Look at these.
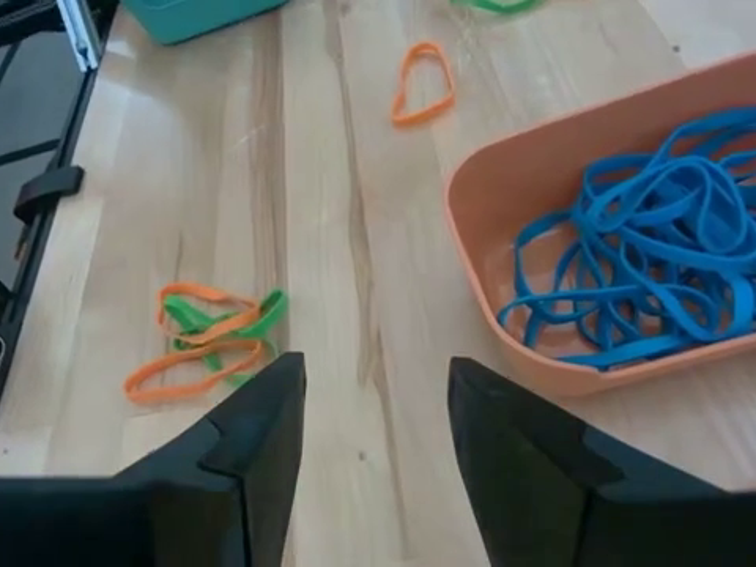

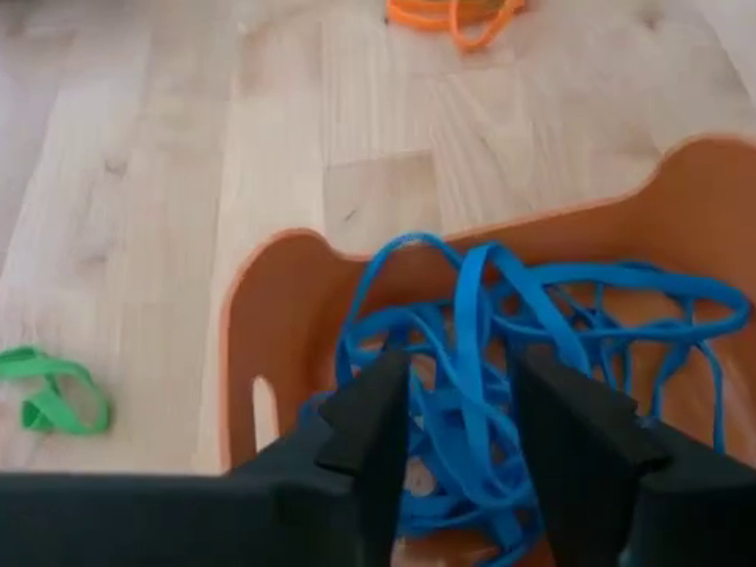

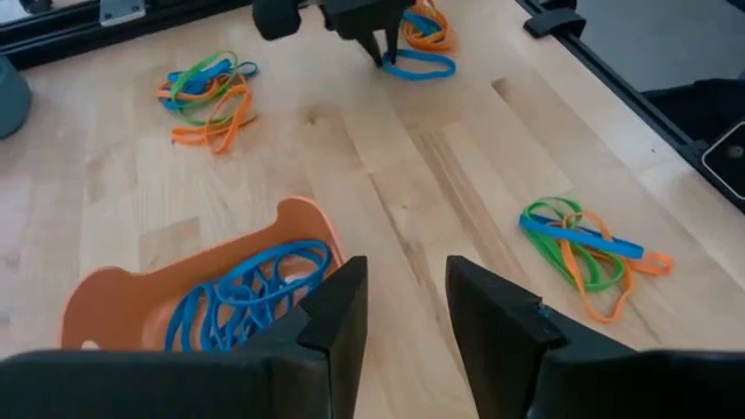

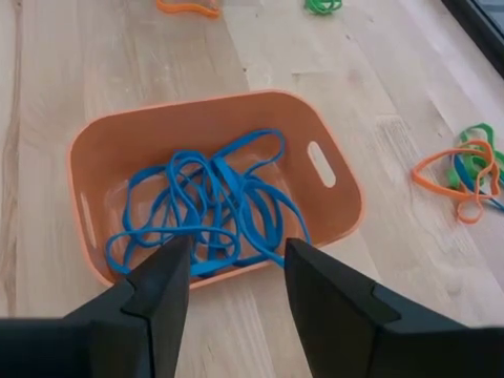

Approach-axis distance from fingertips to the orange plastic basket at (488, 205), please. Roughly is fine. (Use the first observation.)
about 13 centimeters
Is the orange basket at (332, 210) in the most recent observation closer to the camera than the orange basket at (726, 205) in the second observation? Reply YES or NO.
NO
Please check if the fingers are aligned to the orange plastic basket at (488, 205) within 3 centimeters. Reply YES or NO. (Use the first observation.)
NO
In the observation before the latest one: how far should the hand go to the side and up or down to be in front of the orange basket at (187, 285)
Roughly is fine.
left by 14 centimeters, down by 8 centimeters
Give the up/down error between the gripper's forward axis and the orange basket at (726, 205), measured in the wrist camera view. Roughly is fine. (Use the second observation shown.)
up by 3 centimeters
